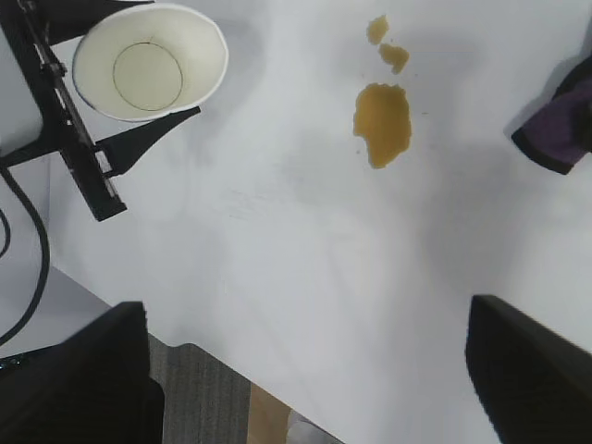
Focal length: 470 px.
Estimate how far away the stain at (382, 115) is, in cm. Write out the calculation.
Actual size ≈ 6.2 cm
Edges: (382, 84), (382, 167)
Apparent size = 167 − 84 = 83 px
Depth = focal length × actual size ÷ apparent size = 470 × 6.2 ÷ 83 = 35.1 cm
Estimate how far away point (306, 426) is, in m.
0.413
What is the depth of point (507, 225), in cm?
30.2
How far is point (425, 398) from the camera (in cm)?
34.1
